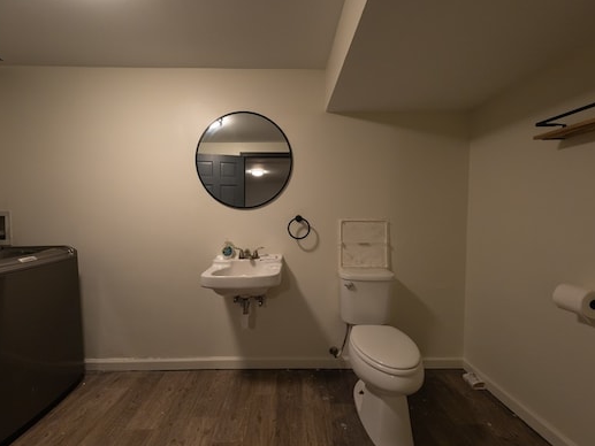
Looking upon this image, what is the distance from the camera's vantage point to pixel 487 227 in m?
1.73

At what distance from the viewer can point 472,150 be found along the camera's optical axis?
186cm

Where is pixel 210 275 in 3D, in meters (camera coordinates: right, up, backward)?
(-0.52, -0.31, -1.48)

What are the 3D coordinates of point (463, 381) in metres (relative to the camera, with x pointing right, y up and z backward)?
(1.14, -1.09, -1.80)

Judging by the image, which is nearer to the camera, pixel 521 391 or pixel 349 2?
pixel 349 2

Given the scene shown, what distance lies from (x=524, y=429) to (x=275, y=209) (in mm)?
1869

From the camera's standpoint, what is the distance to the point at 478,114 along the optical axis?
5.88ft

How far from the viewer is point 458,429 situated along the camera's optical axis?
4.59 ft

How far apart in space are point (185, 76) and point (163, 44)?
25 cm

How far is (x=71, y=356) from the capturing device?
5.26 feet

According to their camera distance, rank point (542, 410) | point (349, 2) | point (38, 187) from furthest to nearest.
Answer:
point (38, 187) → point (542, 410) → point (349, 2)

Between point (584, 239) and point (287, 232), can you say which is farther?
point (287, 232)

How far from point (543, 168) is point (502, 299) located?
0.80 meters

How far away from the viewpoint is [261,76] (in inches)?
70.7

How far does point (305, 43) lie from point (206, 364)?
7.47ft

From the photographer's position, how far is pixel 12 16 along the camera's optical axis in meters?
1.27

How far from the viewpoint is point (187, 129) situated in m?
1.78

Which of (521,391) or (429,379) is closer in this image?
(521,391)

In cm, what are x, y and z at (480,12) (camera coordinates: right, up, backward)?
(65, 76, -93)

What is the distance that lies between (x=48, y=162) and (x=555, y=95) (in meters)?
3.07

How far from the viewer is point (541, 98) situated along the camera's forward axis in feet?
4.46

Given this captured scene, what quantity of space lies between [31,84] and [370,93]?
7.58 ft

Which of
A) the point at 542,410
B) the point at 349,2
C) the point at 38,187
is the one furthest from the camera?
the point at 38,187
